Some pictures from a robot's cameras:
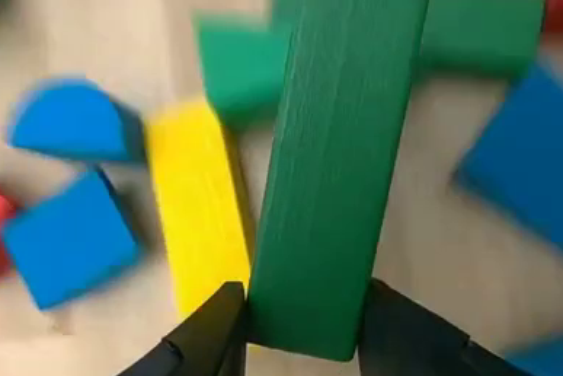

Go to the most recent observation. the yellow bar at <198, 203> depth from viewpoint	135 mm.
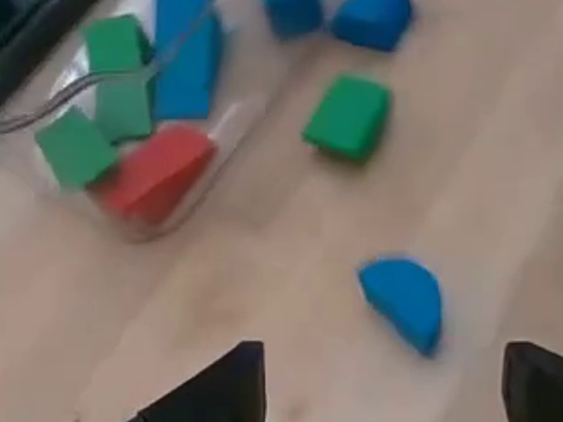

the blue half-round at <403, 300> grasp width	26 mm.
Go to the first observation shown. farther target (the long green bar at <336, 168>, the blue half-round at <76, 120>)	The blue half-round.
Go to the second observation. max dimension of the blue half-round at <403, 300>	38 mm.
